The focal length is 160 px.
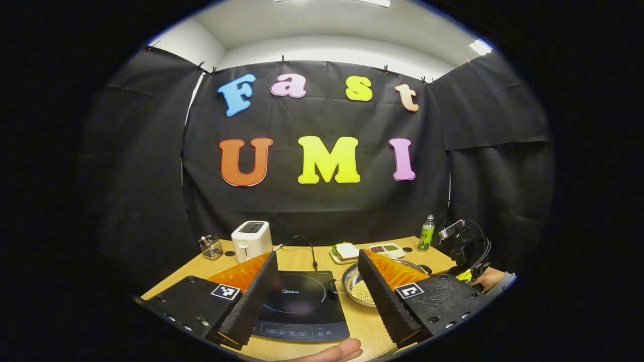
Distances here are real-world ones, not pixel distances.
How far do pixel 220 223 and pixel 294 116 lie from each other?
822 mm

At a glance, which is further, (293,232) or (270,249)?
(293,232)

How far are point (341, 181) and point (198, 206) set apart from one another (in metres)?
0.86

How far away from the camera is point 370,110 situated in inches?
34.81

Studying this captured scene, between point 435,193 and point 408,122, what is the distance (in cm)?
56.0

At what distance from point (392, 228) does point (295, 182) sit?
64.2 cm

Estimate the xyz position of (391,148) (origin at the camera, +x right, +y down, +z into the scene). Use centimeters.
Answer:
(42.6, -24.9, 87.8)

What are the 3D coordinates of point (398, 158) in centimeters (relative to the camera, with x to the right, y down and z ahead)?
(46.4, -17.6, 86.8)

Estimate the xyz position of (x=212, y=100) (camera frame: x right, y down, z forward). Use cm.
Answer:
(-69.7, -61.4, 72.5)

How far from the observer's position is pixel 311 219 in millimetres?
850

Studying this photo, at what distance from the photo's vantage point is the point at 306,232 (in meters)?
0.85

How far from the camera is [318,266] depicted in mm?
566

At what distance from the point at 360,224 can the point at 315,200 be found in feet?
1.01

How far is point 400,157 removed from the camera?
0.87 metres

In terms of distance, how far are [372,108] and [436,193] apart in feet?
2.48

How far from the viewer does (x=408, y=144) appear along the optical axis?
870 millimetres

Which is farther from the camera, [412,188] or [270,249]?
[412,188]

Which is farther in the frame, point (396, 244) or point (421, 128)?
point (421, 128)

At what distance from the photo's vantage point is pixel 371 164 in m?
0.88

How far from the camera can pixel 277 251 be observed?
68.7 centimetres

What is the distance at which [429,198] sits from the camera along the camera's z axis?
0.85 metres
